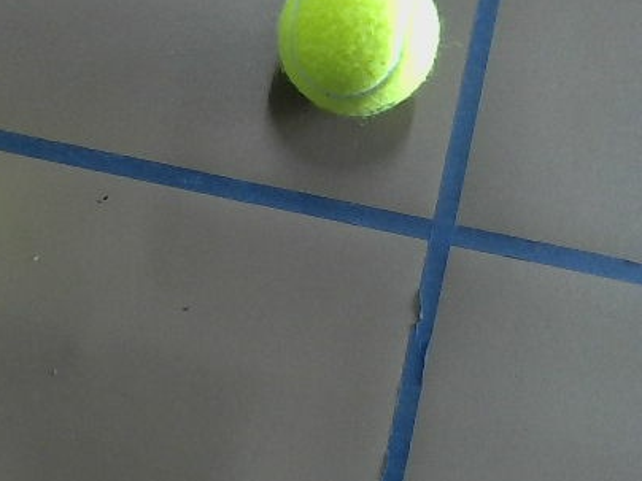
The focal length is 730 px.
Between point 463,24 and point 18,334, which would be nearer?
point 18,334

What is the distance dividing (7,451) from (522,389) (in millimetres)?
238

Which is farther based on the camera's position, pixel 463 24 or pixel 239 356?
pixel 463 24

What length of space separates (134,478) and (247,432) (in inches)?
2.20

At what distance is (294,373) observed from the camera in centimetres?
33.8

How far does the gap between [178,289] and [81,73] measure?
11.4 cm

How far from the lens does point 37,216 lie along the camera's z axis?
0.338 metres

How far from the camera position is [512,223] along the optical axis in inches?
13.83

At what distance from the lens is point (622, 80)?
0.362 m

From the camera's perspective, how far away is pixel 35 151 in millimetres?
341

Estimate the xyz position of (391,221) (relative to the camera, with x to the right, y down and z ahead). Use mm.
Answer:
(33, -9, 348)

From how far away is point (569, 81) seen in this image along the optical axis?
36.0 centimetres

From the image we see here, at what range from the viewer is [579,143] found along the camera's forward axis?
35.7cm

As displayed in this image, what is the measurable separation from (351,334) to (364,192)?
0.218 ft

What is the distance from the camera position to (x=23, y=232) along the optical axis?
337mm

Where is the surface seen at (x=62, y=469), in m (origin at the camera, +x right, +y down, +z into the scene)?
(-0.118, 0.105, 0.327)

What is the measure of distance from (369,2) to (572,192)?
0.137 metres

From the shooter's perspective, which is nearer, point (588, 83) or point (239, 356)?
point (239, 356)

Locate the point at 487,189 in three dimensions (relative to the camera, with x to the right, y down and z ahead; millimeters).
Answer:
(77, -24, 352)

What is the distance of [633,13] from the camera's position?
36.5 centimetres

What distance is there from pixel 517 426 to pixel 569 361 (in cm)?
3.9
